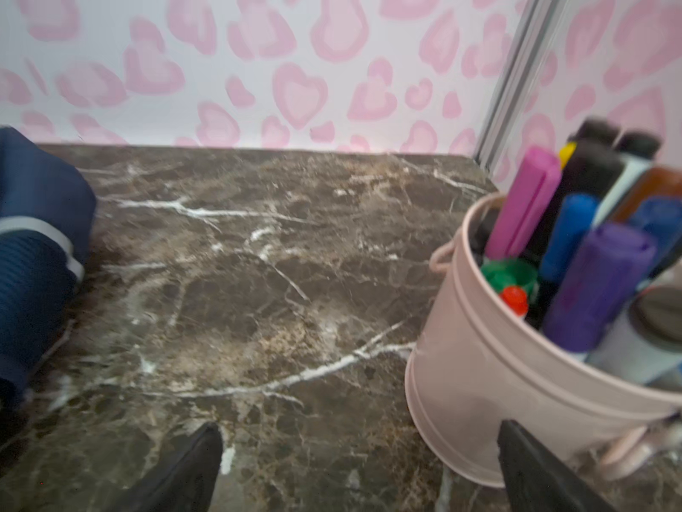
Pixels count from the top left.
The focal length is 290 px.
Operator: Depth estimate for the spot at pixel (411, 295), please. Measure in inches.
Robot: 9.4 in
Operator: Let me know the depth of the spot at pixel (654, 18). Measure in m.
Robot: 0.243 m
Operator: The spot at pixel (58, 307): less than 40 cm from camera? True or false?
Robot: True
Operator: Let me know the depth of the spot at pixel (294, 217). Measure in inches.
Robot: 11.8 in
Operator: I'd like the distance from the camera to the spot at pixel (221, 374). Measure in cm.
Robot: 18.6 cm
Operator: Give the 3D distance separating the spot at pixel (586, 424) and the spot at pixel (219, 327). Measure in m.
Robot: 0.204 m
